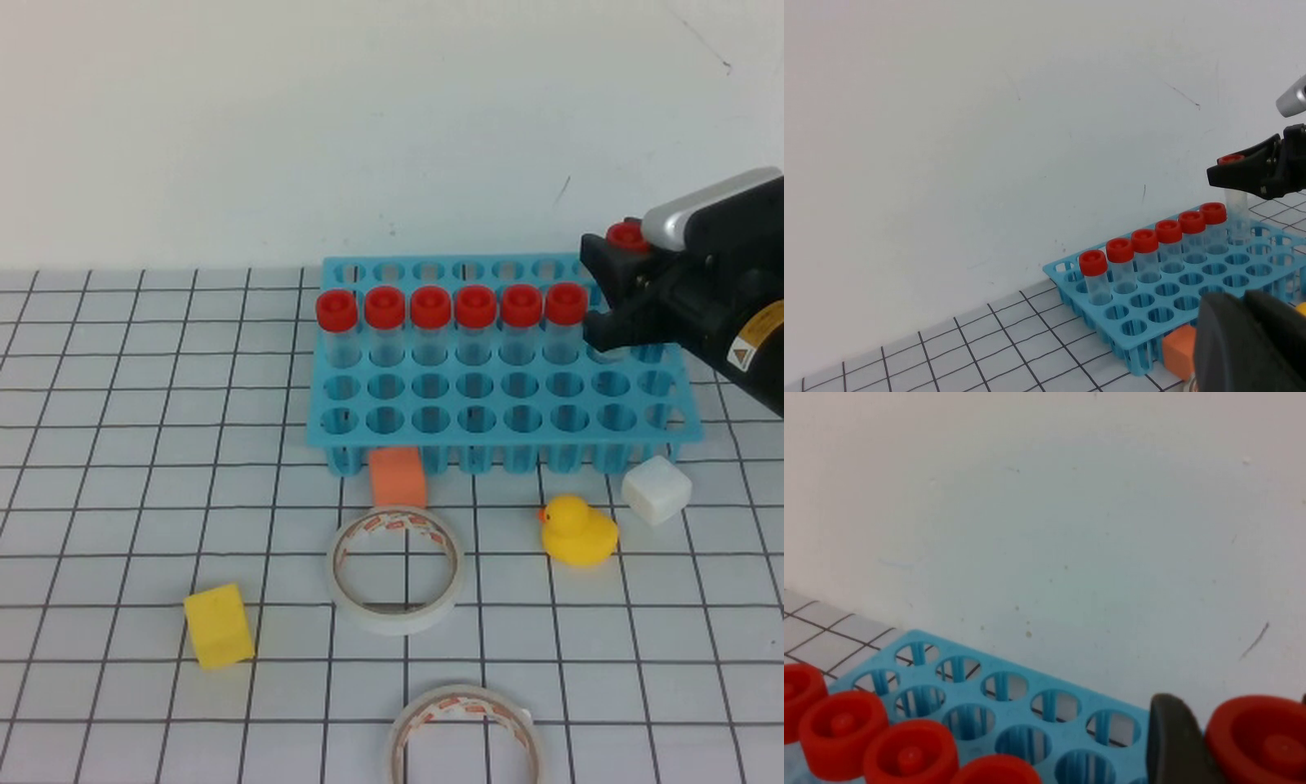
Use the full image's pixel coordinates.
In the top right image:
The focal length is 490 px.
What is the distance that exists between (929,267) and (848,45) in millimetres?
280

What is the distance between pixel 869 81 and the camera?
556 mm

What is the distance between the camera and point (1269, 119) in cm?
83.0

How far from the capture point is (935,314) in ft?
2.182

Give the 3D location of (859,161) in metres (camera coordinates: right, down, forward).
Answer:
(-0.215, -0.046, 0.574)

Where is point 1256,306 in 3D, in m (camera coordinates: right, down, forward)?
(0.043, 0.021, 0.102)

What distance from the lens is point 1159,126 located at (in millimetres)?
740

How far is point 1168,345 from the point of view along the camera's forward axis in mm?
487

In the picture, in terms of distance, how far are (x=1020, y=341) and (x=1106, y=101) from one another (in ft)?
1.118

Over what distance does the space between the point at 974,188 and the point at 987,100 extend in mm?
114

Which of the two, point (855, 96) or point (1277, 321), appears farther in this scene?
point (855, 96)

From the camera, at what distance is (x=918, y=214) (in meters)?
0.619

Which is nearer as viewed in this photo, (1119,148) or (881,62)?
(881,62)

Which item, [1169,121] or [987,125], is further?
[1169,121]

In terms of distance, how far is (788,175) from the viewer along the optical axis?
0.547 m

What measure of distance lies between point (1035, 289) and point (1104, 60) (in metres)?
0.332

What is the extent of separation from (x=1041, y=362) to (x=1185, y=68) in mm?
465

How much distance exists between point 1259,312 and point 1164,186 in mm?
692

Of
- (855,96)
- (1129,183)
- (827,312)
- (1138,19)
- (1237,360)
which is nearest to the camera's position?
(1237,360)

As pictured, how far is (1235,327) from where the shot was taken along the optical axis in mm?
92

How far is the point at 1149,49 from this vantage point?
69.8cm

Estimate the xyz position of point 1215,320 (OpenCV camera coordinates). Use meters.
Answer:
(0.033, 0.024, 0.099)

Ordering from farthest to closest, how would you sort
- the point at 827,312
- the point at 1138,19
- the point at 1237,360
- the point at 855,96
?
the point at 1138,19
the point at 827,312
the point at 855,96
the point at 1237,360
